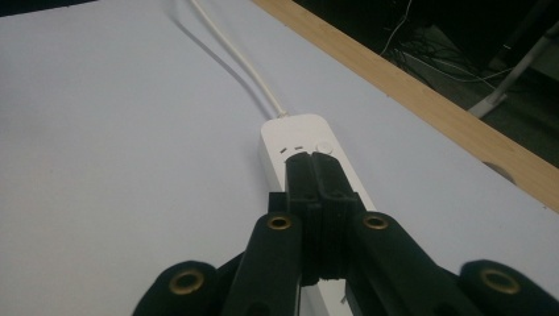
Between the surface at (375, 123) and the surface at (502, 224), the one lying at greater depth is the surface at (375, 123).
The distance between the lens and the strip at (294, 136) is 10.3 in.
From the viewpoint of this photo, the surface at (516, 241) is 10.2 in away.
